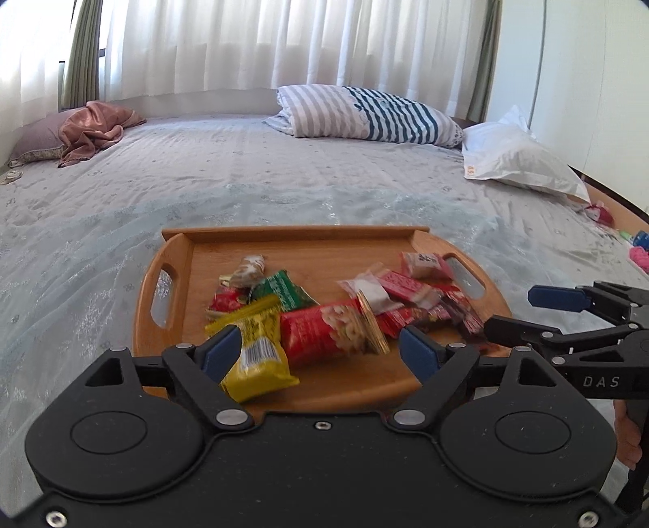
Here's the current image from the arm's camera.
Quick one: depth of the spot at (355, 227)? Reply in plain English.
Along the camera's viewing axis, the spot at (355, 227) is 41 cm out.
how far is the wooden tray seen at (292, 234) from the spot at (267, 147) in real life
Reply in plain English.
Between the spot at (267, 147) and the wooden tray seen at (292, 234), the distance is 59 cm.
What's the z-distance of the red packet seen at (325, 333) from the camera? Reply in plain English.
The distance from the camera to the red packet seen at (325, 333) comes out to 22 cm.
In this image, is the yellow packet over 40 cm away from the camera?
no
